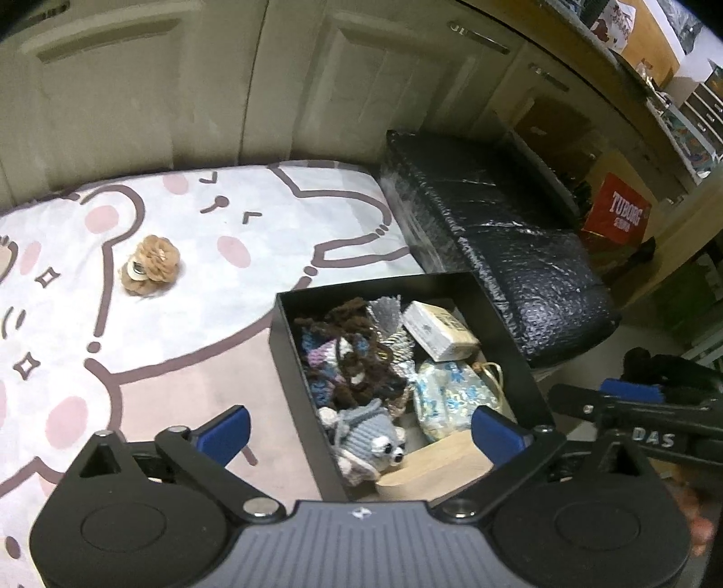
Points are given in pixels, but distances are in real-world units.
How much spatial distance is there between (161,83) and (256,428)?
1.221ft

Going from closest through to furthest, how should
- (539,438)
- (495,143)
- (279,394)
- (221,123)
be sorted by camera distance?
(539,438), (279,394), (221,123), (495,143)

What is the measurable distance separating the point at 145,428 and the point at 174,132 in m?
0.335

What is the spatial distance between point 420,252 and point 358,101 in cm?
22.0

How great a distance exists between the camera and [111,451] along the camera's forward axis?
0.234 feet

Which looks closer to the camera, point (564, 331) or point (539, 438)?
point (539, 438)

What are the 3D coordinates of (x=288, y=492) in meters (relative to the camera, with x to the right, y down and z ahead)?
(-0.053, 0.121, 0.227)

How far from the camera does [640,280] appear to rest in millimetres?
676

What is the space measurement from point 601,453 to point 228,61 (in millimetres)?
431

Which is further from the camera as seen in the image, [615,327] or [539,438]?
[615,327]

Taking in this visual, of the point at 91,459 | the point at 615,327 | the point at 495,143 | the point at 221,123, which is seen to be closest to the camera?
the point at 91,459

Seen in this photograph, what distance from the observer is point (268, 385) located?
0.874ft

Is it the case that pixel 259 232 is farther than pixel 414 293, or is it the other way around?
pixel 259 232

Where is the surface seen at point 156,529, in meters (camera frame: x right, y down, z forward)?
(-0.038, 0.037, 0.046)

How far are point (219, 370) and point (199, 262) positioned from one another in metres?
0.118

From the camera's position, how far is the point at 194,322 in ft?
0.891

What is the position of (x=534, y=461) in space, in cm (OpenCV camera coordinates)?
(4.6, 3.5, 7.5)

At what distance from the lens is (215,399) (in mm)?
246

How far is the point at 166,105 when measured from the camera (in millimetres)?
274

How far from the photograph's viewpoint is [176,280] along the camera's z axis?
11.19 inches

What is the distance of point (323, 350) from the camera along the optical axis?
9.75 inches

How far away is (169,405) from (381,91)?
0.431 m

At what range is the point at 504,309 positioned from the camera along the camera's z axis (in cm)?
30.6
